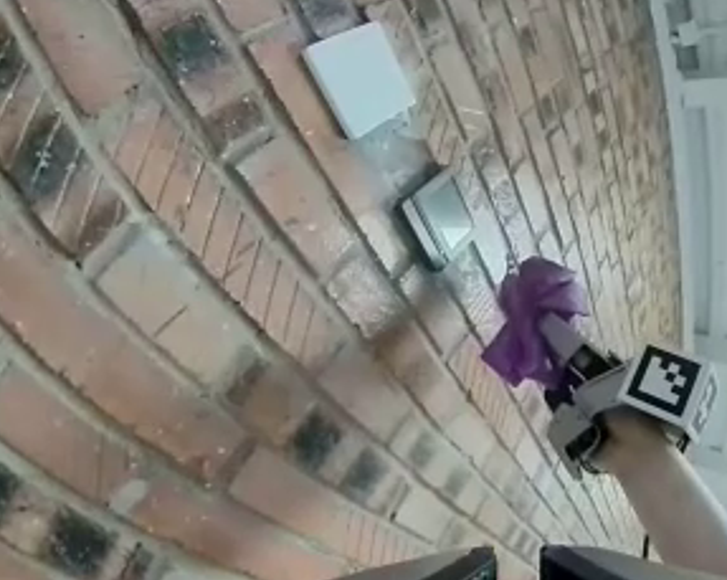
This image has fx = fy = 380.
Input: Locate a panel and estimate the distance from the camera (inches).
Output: column 439, row 219, 16 inches
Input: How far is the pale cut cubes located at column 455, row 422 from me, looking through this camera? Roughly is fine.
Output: not in this picture
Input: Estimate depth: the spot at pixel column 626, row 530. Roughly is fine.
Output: about 45 inches
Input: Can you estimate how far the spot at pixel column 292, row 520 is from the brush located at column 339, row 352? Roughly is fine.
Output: brush not visible
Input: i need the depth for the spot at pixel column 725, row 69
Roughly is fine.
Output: about 35 inches
